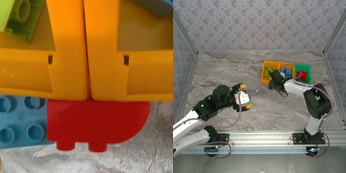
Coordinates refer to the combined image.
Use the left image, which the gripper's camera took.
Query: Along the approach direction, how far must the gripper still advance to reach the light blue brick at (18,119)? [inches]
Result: 0.8 inches
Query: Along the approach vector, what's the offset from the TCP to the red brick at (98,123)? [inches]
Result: 0.3 inches
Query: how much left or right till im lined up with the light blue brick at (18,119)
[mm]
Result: left by 38 millimetres
